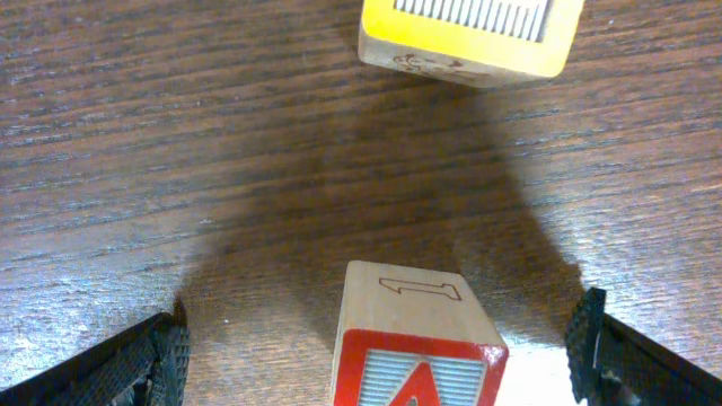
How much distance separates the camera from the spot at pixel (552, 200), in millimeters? 88 mm.
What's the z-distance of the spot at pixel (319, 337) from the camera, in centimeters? 9.7 cm.
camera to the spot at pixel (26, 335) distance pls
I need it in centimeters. 9.7 cm.
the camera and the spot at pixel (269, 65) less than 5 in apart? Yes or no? Yes.
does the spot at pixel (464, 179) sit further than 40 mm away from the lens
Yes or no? Yes.
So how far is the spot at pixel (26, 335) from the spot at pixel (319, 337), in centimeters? 7.8 cm.
